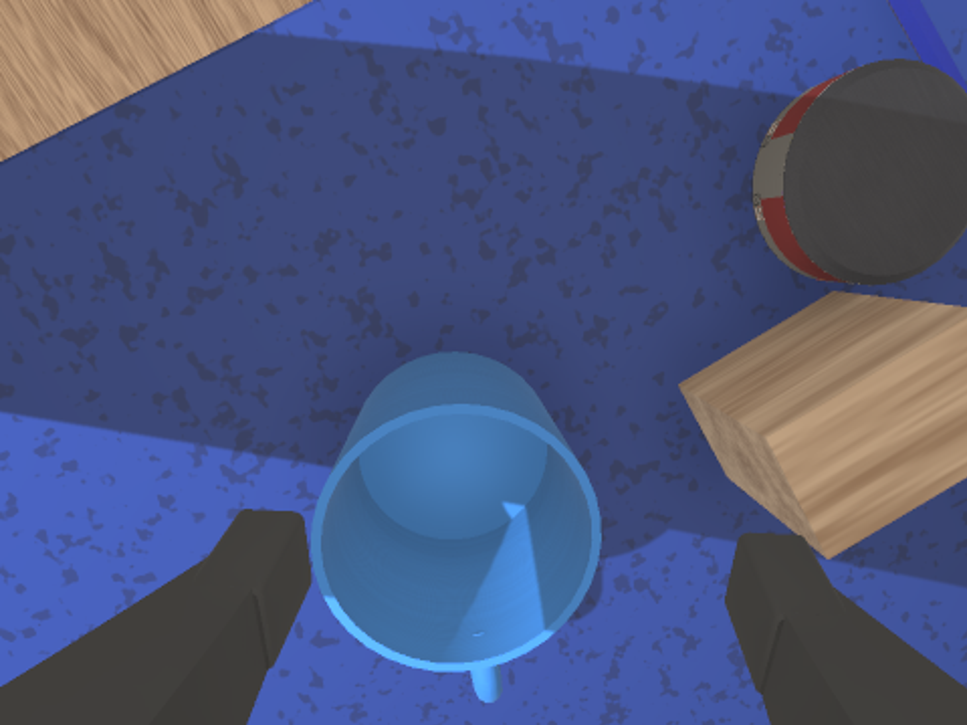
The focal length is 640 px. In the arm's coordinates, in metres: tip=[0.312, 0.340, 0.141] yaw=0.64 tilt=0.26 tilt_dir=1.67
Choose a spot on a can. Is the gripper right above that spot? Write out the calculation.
Can: at (871, 174)
Going straight down, the gripper lands at: (482, 408)
Error right in the picture ~ 0.151 m
Error up in the picture ~ 0.079 m
Picture right, in the arm's axes = (cos(yaw), sin(yaw)) = (cos(0.64), sin(0.64)) = (0.802, 0.597)
Picture up, in the arm's axes = (-sin(yaw), cos(yaw)) = (-0.597, 0.802)
Move = error right * picture right + error up * picture up = 0.151 * (0.802, 0.597) + 0.079 * (-0.597, 0.802) = (0.074, 0.154) m
New position = tip + move = (0.312, 0.340) + (0.074, 0.154) = (0.386, 0.494) m
Length of the move = sqrt(0.074**2 + 0.154**2) = 0.171 m
Lined up (within 0.02 m)? 0.171 >= 0.02, so no
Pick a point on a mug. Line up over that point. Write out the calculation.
Mug: at (455, 522)
Going straight down, the gripper lands at: (482, 408)
Error right in the picture ~ -0.005 m
Error up in the picture ~ -0.077 m
Picture right, in the arm's axes = (cos(yaw), sin(yaw)) = (cos(0.64), sin(0.64)) = (0.802, 0.597)
Picture up, in the arm's axes = (-sin(yaw), cos(yaw)) = (-0.597, 0.802)
Move = error right * picture right + error up * picture up = -0.005 * (0.802, 0.597) + (-0.077) * (-0.597, 0.802) = (0.042, -0.065) m
New position = tip + move = (0.312, 0.340) + (0.042, -0.065) = (0.354, 0.275) m
Length of the move = sqrt(0.042**2 + (-0.065)**2) = 0.077 m
Already lined up (within 0.02 m)? 0.077 >= 0.02, so no
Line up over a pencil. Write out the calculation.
Pencil: at (931, 49)
Going straight down, the gripper lands at: (482, 408)
Error right in the picture ~ 0.187 m
Error up in the picture ~ 0.132 m
Picture right, in the arm's axes = (cos(yaw), sin(yaw)) = (cos(0.64), sin(0.64)) = (0.802, 0.597)
Picture up, in the arm's axes = (-sin(yaw), cos(yaw)) = (-0.597, 0.802)
Move = error right * picture right + error up * picture up = 0.187 * (0.802, 0.597) + 0.132 * (-0.597, 0.802) = (0.071, 0.218) m
New position = tip + move = (0.312, 0.340) + (0.071, 0.218) = (0.383, 0.558) m
Length of the move = sqrt(0.071**2 + 0.218**2) = 0.229 m
Already lined up (within 0.02 m)? 0.229 >= 0.02, so no
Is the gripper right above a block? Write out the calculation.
Block: at (856, 412)
Going straight down, the gripper lands at: (482, 408)
Error right in the picture ~ 0.127 m
Error up in the picture ~ -0.004 m
Picture right, in the arm's axes = (cos(yaw), sin(yaw)) = (cos(0.64), sin(0.64)) = (0.802, 0.597)
Picture up, in the arm's axes = (-sin(yaw), cos(yaw)) = (-0.597, 0.802)
Move = error right * picture right + error up * picture up = 0.127 * (0.802, 0.597) + (-0.004) * (-0.597, 0.802) = (0.104, 0.073) m
New position = tip + move = (0.312, 0.340) + (0.104, 0.073) = (0.416, 0.413) m
Length of the move = sqrt(0.104**2 + 0.073**2) = 0.127 m
Lined up (within 0.02 m)? 0.127 >= 0.02, so no
